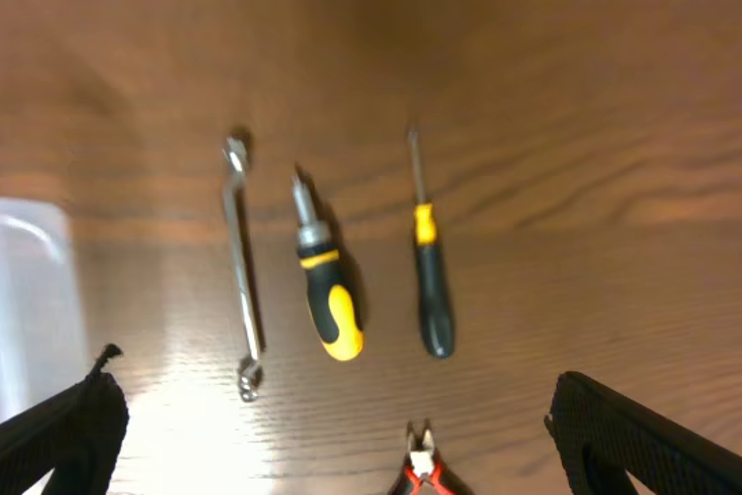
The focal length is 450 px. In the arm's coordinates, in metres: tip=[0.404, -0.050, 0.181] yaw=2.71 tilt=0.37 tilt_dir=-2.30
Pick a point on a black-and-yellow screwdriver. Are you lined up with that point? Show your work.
Black-and-yellow screwdriver: at (333, 307)
Where the gripper would land: (300, 276)
Offset right in the picture: about 0.017 m
Offset up in the picture: about -0.014 m
Picture right, in the arm's axes = (cos(yaw), sin(yaw)) = (cos(2.71), sin(2.71)) = (-0.908, 0.418)
Picture up, in the arm's axes = (-sin(yaw), cos(yaw)) = (-0.418, -0.908)
Move = offset right * picture right + offset up * picture up = 0.017 * (-0.908, 0.418) + (-0.014) * (-0.418, -0.908) = (-0.010, 0.020) m
New position = tip + move = (0.404, -0.050) + (-0.010, 0.020) = (0.394, -0.030) m
Length of the move = sqrt((-0.010)^2 + 0.020^2) = 0.022 m
Lined up (within 0.02 m)? 0.022 >= 0.02, so no
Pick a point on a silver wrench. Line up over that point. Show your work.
Silver wrench: at (235, 149)
Where the gripper would land: (300, 276)
Offset right in the picture: about -0.042 m
Offset up in the picture: about 0.081 m
Picture right, in the arm's axes = (cos(yaw), sin(yaw)) = (cos(2.71), sin(2.71)) = (-0.908, 0.418)
Picture up, in the arm's axes = (-sin(yaw), cos(yaw)) = (-0.418, -0.908)
Move = offset right * picture right + offset up * picture up = -0.042 * (-0.908, 0.418) + 0.081 * (-0.418, -0.908) = (0.004, -0.091) m
New position = tip + move = (0.404, -0.050) + (0.004, -0.091) = (0.408, -0.141) m
Length of the move = sqrt(0.004^2 + (-0.091)^2) = 0.091 m
Lined up already (within 0.02 m)? 0.091 >= 0.02, so no
